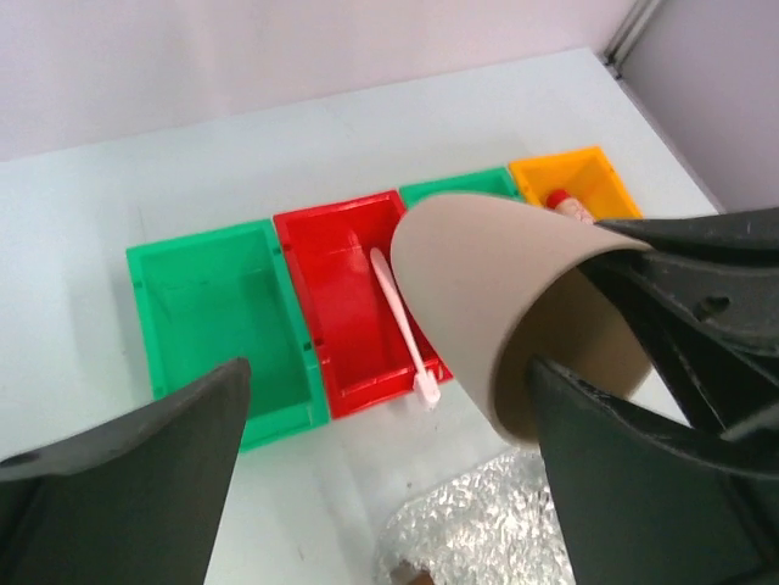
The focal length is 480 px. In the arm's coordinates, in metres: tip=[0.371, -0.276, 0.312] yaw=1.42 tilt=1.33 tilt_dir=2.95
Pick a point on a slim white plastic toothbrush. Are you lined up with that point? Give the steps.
Slim white plastic toothbrush: at (426, 386)
Where the gripper would land if lowered vertically: (336, 461)
Gap right in the image: about 0.071 m
Gap up in the image: about 0.055 m
Image right, in the arm's axes = (cos(yaw), sin(yaw)) = (cos(1.42), sin(1.42)) = (0.150, 0.989)
Image up, in the arm's axes = (-sin(yaw), cos(yaw)) = (-0.989, 0.150)
Move = gap right * image right + gap up * image up = 0.071 * (0.150, 0.989) + 0.055 * (-0.989, 0.150) = (-0.044, 0.078) m
Target = tip + move = (0.371, -0.276) + (-0.044, 0.078) = (0.327, -0.198) m
Length of the move = sqrt((-0.044)^2 + 0.078^2) = 0.090 m
Lined up (within 0.02 m)? 0.090 >= 0.02, so no
